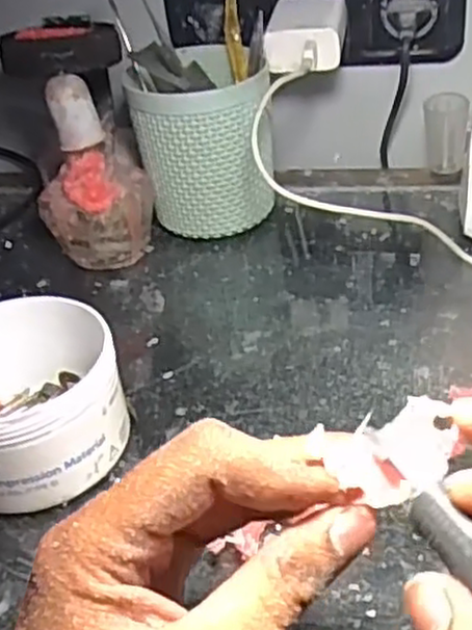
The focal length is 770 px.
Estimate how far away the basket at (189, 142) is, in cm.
54.4
